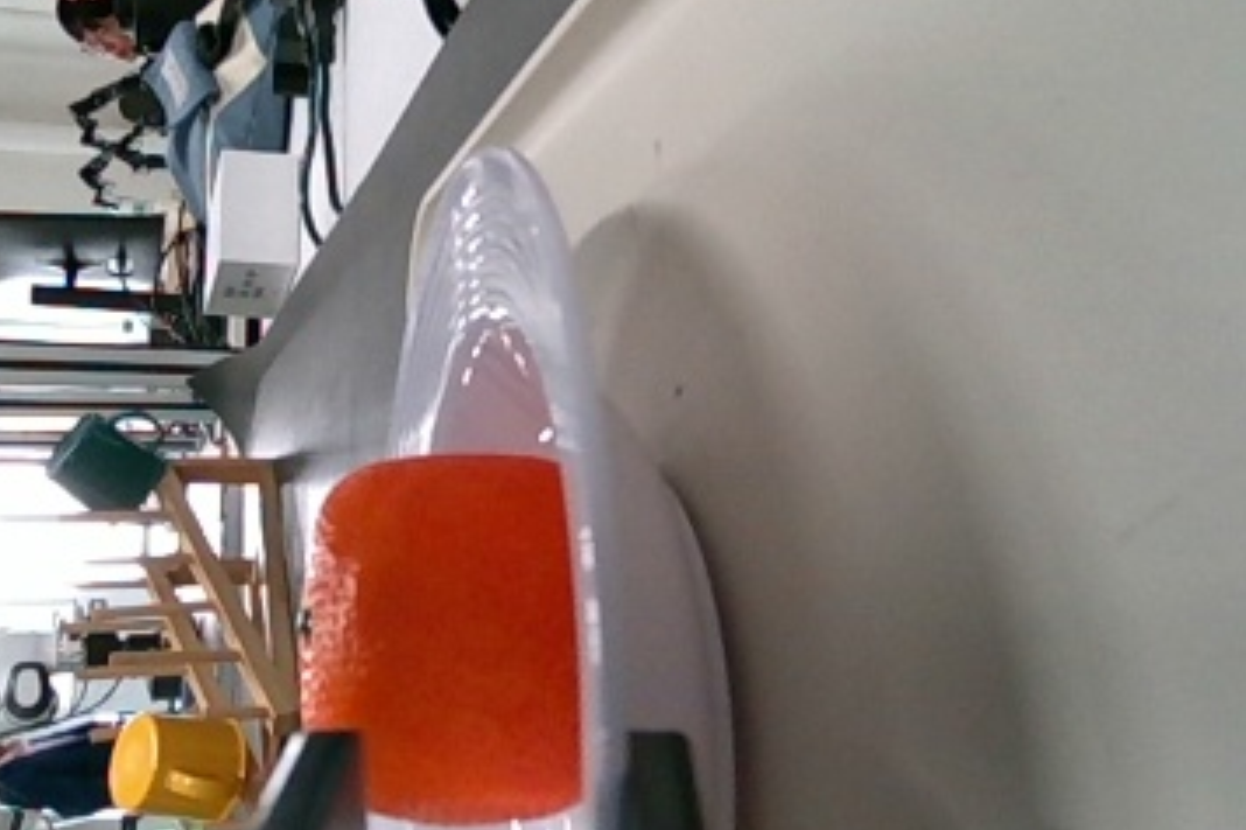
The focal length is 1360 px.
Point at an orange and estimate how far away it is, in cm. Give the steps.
Pixel: (442, 604)
Endpoints: (429, 456), (446, 820)
Apparent span = sqrt((446 - 429)**2 + (820 - 456)**2) = 364 px
Physical span ~ 5.8 cm
Distance from the camera = focal length * physical span / apparent span = 1360 * 5.8 / 364 = 21.7 cm
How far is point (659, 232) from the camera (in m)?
0.26
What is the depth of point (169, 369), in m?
1.54
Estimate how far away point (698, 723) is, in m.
0.20
